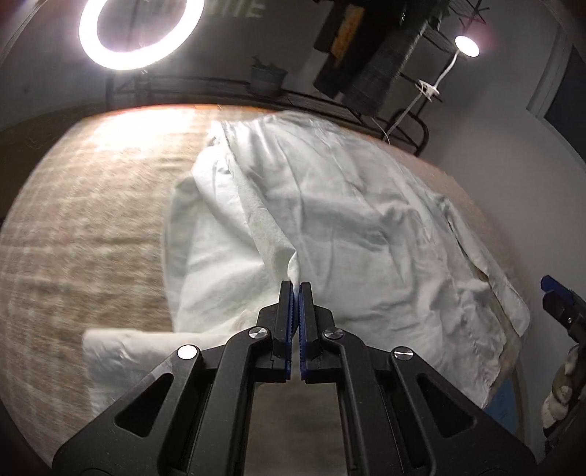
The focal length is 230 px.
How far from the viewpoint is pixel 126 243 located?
0.597 ft

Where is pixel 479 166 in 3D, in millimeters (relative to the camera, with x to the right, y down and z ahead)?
(1074, -381, 931)

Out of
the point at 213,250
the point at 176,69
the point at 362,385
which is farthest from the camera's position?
the point at 176,69

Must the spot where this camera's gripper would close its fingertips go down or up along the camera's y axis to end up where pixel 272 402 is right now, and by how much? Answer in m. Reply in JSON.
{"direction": "down", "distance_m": 0.096}

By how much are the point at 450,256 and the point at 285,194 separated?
11.08 inches

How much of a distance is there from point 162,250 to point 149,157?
163 millimetres

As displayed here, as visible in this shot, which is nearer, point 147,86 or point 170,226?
point 170,226

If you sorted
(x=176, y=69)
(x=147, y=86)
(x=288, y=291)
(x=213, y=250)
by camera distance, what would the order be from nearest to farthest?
(x=288, y=291) < (x=213, y=250) < (x=147, y=86) < (x=176, y=69)

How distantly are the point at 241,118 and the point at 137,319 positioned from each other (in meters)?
0.387

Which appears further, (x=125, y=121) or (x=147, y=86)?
(x=147, y=86)

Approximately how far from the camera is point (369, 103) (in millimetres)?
672

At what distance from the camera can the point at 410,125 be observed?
1151mm

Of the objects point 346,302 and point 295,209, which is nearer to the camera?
point 346,302

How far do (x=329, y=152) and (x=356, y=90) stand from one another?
506 mm

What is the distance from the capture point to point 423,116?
1.274 meters

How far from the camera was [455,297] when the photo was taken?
9.89 inches

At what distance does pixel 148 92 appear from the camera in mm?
612

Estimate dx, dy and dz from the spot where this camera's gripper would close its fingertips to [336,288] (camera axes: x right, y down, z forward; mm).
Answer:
(42, 18, 75)

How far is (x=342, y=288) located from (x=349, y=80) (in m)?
0.824

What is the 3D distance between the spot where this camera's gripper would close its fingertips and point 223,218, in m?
0.104

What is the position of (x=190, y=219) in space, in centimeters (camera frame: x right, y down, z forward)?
(-9.6, -1.2, 19.8)

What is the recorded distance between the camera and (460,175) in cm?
107.2

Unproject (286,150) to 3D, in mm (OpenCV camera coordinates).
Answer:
(-10, -126, 336)

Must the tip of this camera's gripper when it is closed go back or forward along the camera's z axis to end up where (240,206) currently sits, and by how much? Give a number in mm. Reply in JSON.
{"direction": "forward", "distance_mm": 71}

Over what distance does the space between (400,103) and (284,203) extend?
150.1 cm

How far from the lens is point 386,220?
29.5 centimetres

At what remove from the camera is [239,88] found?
0.762m
